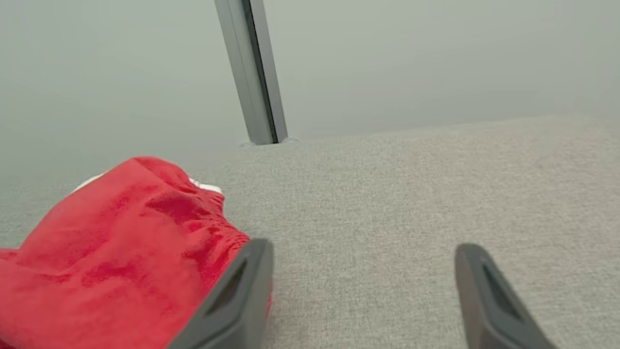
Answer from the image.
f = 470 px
Range to the point at (610, 257) (millimetres)? A rough figure will do. Format: JSON
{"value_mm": 250}
How far does the camera sit from the point at (209, 260) (millimetres)? A rough figure will do. Format: JSON
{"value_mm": 203}
Say the depth of the point at (25, 123). I need it in millimetres. A rough figure will do. Format: JSON
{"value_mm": 797}
Please give distance of the point at (209, 260) from the point at (521, 155). I need it in millimetres. A rough figure will do. Format: JSON
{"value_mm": 285}
What's the depth of the point at (293, 177) in this frame (millimetres)? A rough figure will do. Format: JSON
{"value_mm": 386}
From the camera's point of view, is the point at (432, 199) more than 200 mm away? Format: JSON
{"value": true}
